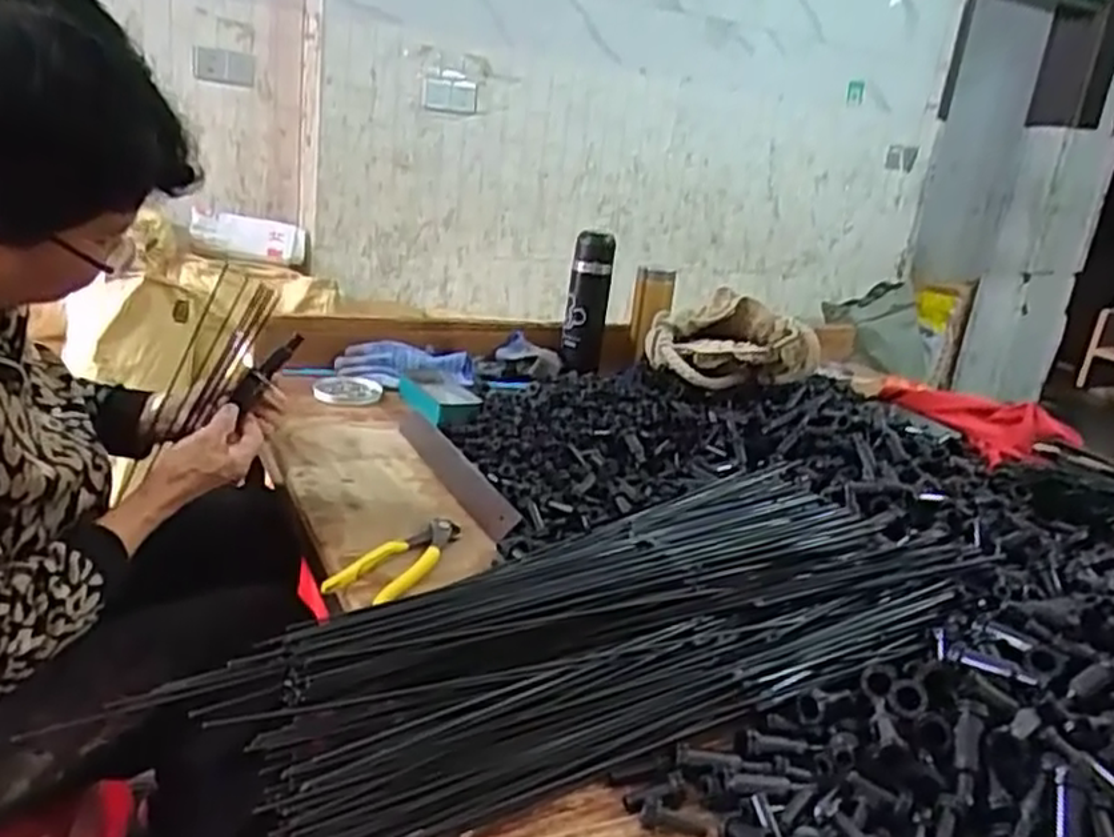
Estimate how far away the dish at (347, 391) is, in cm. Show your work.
Edges: (312, 391), (383, 391)
Physical span ≈ 9.9 cm
Apparent span = 383 - 312 = 71 px
Focal length ≈ 860 px
Depth = focal length · physical span / apparent span = 860 · 9.9 / 71 = 119.9 cm
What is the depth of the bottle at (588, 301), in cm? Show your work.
Edges: (597, 230), (577, 372)
Physical span ≈ 22.7 cm
Apparent span = √((597 - 577)² + (372 - 230)²) = 143 px
Depth = focal length · physical span / apparent span = 860 · 22.7 / 143 = 136.5 cm
